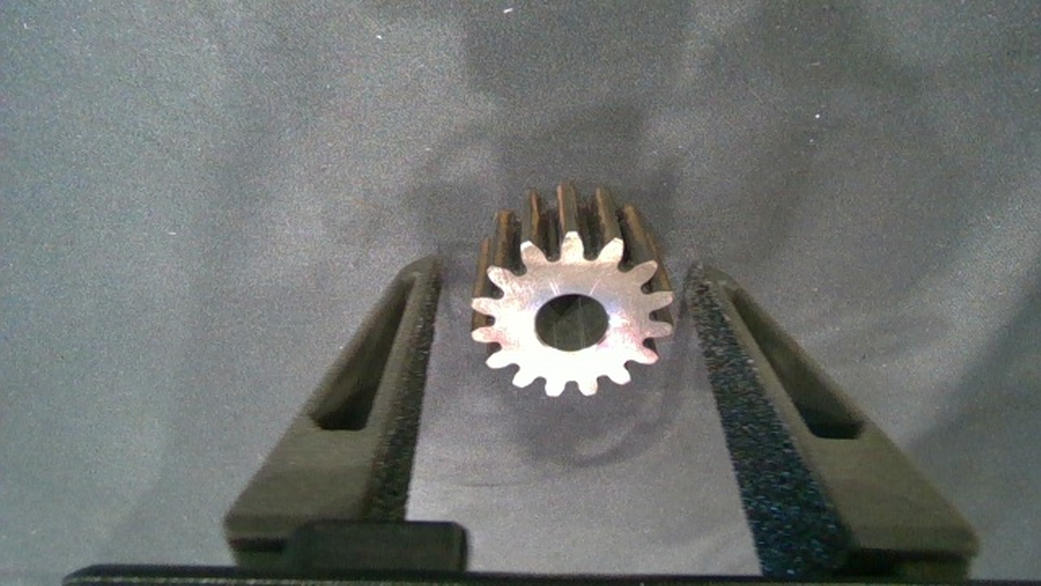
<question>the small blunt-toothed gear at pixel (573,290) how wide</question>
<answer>0.038 m</answer>
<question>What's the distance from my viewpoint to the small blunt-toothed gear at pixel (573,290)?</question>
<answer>0.102 m</answer>
